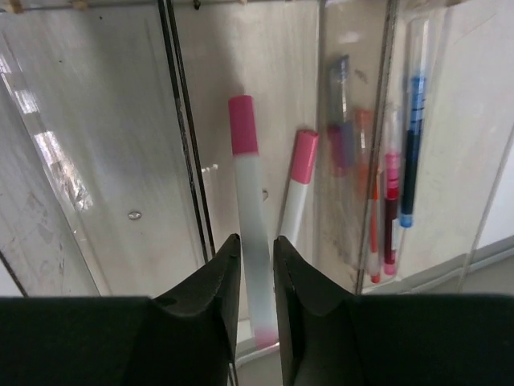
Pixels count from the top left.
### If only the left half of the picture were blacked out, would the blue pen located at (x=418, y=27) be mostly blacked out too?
no

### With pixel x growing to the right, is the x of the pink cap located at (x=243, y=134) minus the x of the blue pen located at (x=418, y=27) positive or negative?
negative

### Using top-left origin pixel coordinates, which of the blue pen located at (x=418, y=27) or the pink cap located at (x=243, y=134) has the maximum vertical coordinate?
the pink cap

